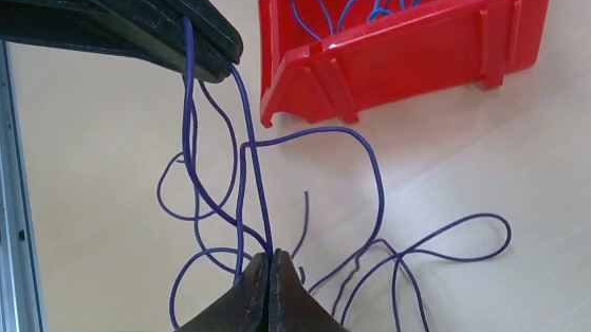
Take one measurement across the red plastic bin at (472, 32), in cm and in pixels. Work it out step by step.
True span: about 17.2 cm
Edges: (261, 38), (540, 38)
Apparent span = 540 - 261 = 279 px
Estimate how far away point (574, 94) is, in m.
0.23
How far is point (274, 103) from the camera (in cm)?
26.0
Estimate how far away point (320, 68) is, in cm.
22.7
